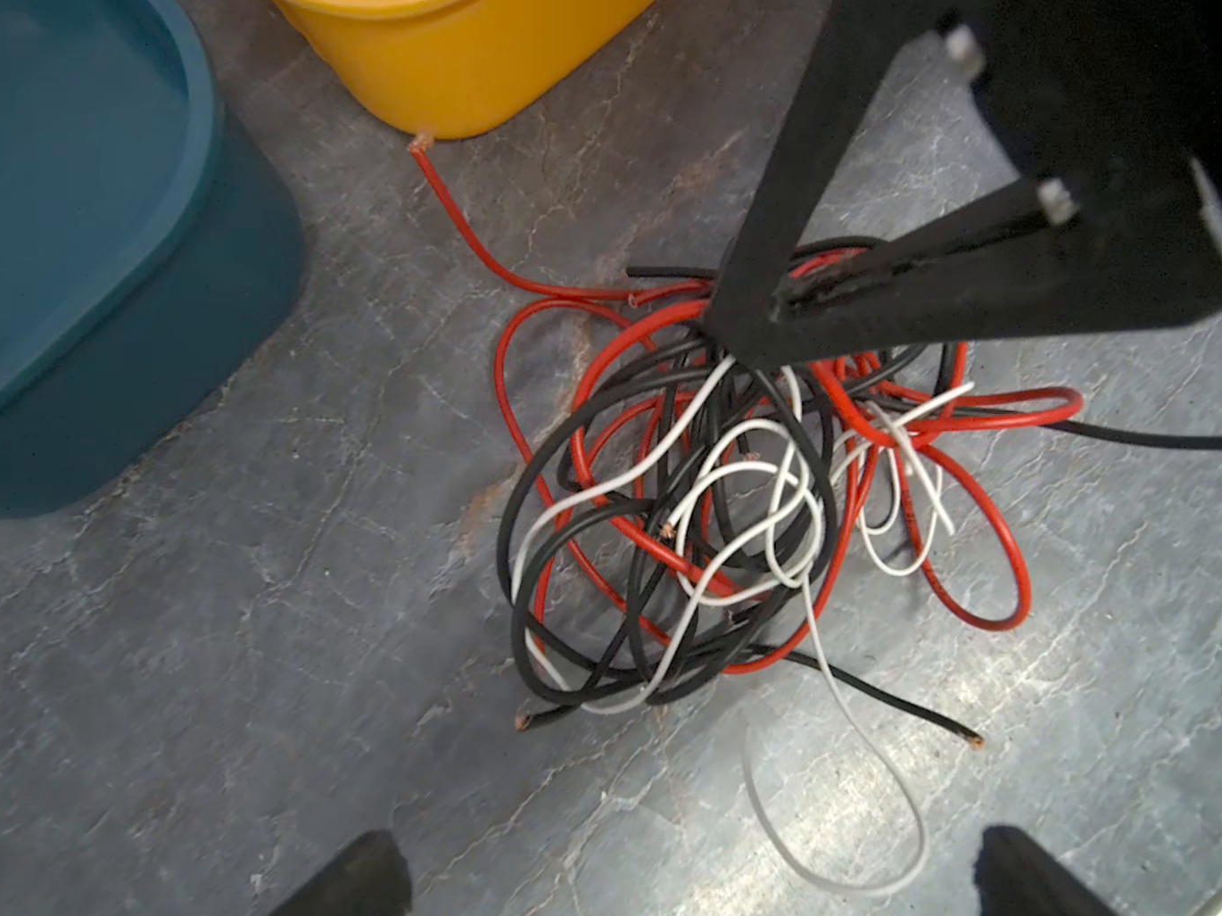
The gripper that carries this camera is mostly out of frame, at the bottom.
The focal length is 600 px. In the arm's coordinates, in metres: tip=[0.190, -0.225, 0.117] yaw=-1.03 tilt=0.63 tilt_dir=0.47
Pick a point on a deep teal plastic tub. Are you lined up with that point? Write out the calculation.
Deep teal plastic tub: at (56, 235)
Spot straight below the gripper: (656, 747)
Error right in the image ~ -0.209 m
Error up in the image ~ 0.165 m
Image right, in the arm's axes = (cos(yaw), sin(yaw)) = (cos(-1.03), sin(-1.03)) = (0.515, -0.857)
Image up, in the arm's axes = (-sin(yaw), cos(yaw)) = (0.857, 0.515)
Move = error right * image right + error up * image up = -0.209 * (0.515, -0.857) + 0.165 * (0.857, 0.515) = (0.034, 0.264) m
Target = tip + move = (0.190, -0.225) + (0.034, 0.264) = (0.224, 0.039) m
Length of the move = sqrt(0.034**2 + 0.264**2) = 0.266 m
Lined up (within 0.02 m)? 0.266 >= 0.02, so no
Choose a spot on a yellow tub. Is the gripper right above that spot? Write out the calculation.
Yellow tub: at (443, 64)
Spot straight below the gripper: (656, 747)
Error right in the image ~ -0.064 m
Error up in the image ~ 0.194 m
Image right, in the arm's axes = (cos(yaw), sin(yaw)) = (cos(-1.03), sin(-1.03)) = (0.515, -0.857)
Image up, in the arm's axes = (-sin(yaw), cos(yaw)) = (0.857, 0.515)
Move = error right * image right + error up * image up = -0.064 * (0.515, -0.857) + 0.194 * (0.857, 0.515) = (0.133, 0.155) m
Target = tip + move = (0.190, -0.225) + (0.133, 0.155) = (0.323, -0.070) m
Length of the move = sqrt(0.133**2 + 0.155**2) = 0.204 m
Lined up (within 0.02 m)? 0.204 >= 0.02, so no
